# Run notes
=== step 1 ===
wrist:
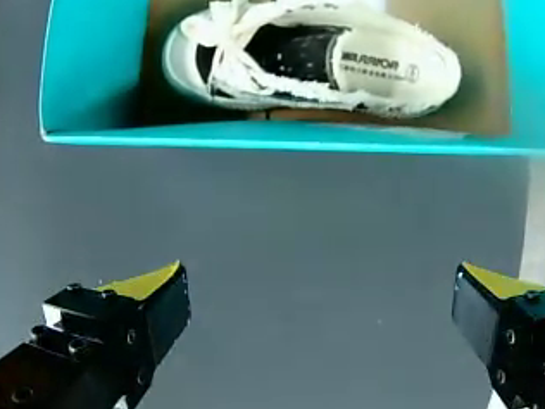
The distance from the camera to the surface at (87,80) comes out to 25.7 cm.
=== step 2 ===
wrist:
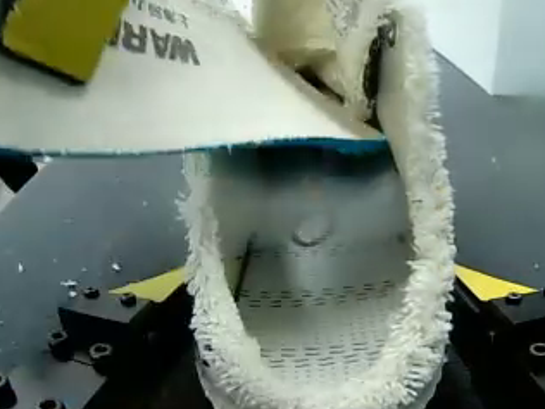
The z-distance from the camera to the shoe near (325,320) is 11.5 cm.
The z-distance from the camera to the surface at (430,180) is 9.0 cm.
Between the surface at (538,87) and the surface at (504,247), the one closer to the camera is the surface at (504,247).
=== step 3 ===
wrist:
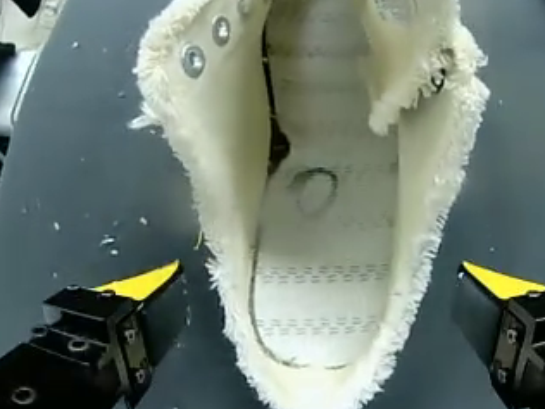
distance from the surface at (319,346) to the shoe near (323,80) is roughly 13.5 cm
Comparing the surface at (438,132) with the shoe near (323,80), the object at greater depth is the shoe near (323,80).
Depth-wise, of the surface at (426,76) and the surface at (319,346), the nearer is the surface at (426,76).
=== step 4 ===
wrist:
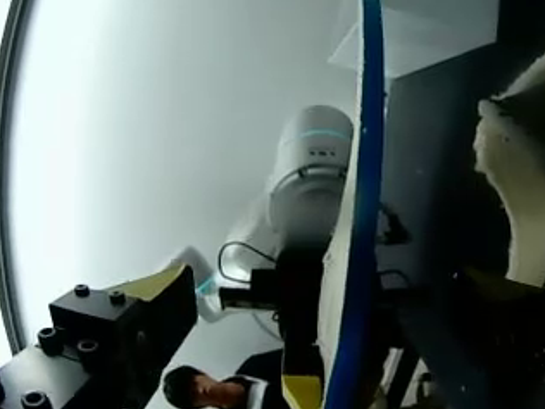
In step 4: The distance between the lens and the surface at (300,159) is 31.9 cm.
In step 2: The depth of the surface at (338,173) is 18.2 cm.
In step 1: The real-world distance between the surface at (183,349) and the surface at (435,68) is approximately 40.3 cm.
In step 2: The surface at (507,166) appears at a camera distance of 19.0 cm.
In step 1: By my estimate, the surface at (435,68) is 27.5 cm from the camera.
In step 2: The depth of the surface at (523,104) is 26.1 cm.
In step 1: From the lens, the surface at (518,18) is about 26.3 cm away.
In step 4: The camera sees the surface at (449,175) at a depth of 39.0 cm.
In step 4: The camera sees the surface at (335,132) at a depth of 35.4 cm.
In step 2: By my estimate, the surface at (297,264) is 13.7 cm from the camera.
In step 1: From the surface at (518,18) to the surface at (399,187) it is 21.4 cm.
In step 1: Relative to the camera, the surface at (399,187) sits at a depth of 33.8 cm.
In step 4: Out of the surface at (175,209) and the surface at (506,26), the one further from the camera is the surface at (175,209).
